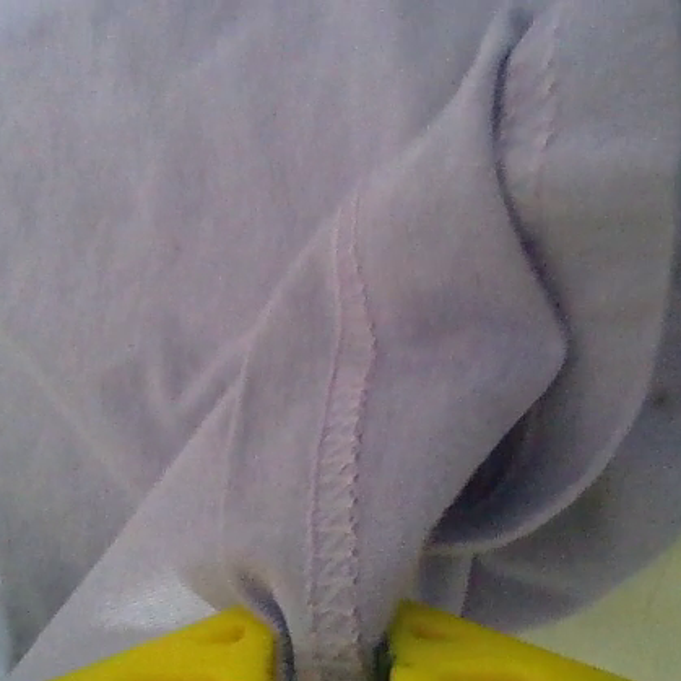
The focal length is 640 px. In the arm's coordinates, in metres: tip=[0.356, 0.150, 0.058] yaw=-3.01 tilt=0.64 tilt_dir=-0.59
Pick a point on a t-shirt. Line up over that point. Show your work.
T-shirt: pixel (333, 309)
Going straight down, the gripper lands at: (405, 572)
Gap right in the picture ≈ -0.004 m
Gap up in the picture ≈ 0.048 m
Picture right, in the arm's axes = (cos(yaw), sin(yaw)) = (cos(-3.01), sin(-3.01)) = (-0.991, -0.131)
Picture up, in the arm's axes = (-sin(yaw), cos(yaw)) = (0.131, -0.991)
Move = gap right × picture right + gap up × picture up = -0.004 × (-0.991, -0.131) + 0.048 × (0.131, -0.991) = (0.010, -0.047) m
Target = tip + move = (0.356, 0.150) + (0.010, -0.047) = (0.366, 0.103) m
Length of the move = √(0.010² + (-0.047)²) = 0.048 m
Lined up already (within 0.02 m)? 0.048 ≥ 0.02, so no
